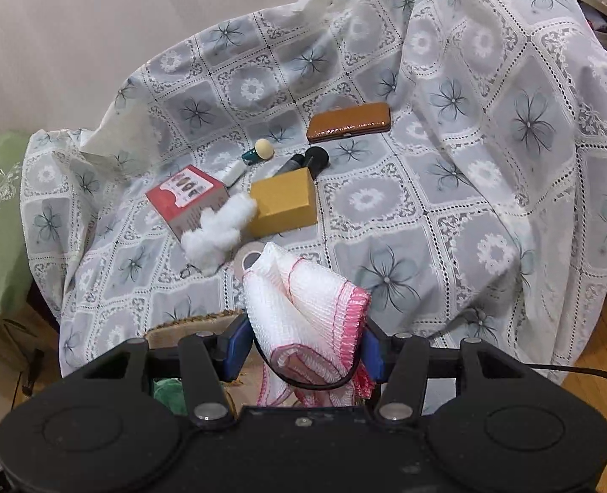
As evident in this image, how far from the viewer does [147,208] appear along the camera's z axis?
55.1cm

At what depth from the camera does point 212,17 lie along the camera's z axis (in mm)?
469

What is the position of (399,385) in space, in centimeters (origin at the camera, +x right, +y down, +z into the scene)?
(2.4, 3.5, 7.1)

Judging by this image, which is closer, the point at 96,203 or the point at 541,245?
the point at 541,245

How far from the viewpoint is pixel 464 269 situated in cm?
28.4

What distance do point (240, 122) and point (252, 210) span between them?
0.287 metres

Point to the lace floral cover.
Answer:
(467, 177)

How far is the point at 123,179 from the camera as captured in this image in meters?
0.650

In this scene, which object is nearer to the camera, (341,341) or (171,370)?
(171,370)

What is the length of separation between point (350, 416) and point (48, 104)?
33.83 inches

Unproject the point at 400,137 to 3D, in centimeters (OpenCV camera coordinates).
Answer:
(15.0, -17.0, 45.9)

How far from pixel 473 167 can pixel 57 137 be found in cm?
81.2

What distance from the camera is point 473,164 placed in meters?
0.344

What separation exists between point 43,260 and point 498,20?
0.742 metres

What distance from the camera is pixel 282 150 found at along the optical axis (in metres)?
0.547

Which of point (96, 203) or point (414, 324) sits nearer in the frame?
point (414, 324)

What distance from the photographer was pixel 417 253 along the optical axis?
12.10 inches

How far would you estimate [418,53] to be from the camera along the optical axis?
0.420m
